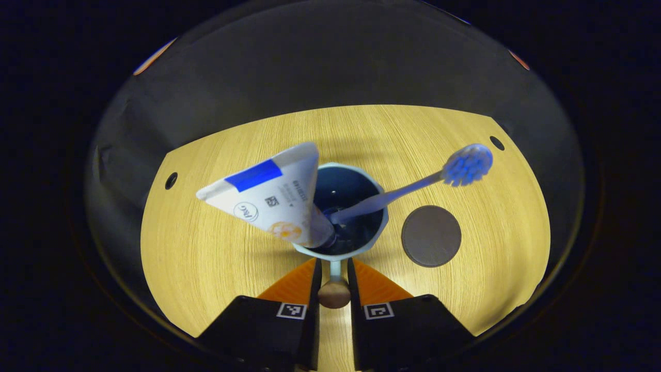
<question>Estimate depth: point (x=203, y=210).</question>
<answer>28 centimetres</answer>
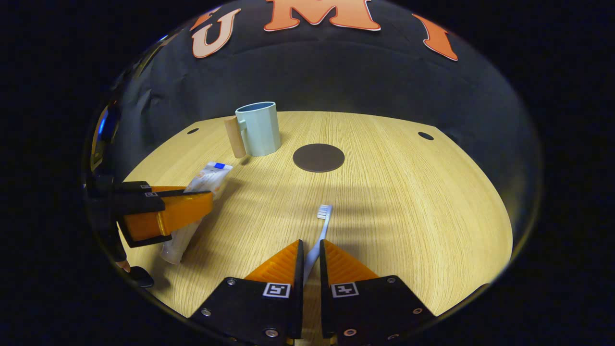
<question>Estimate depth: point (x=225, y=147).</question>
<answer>29 centimetres</answer>
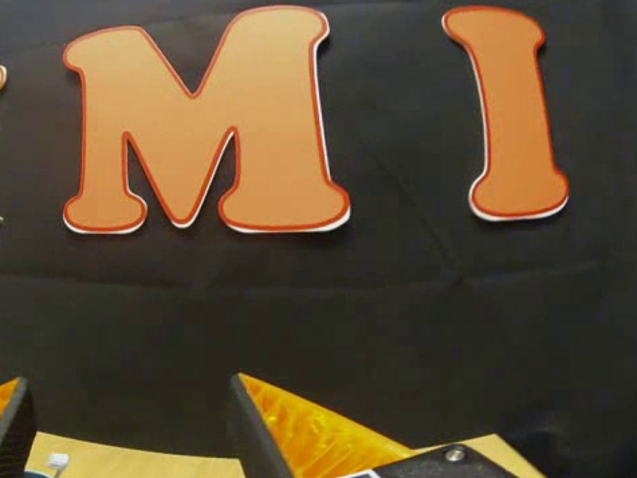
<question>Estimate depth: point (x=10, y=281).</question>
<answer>46 centimetres</answer>
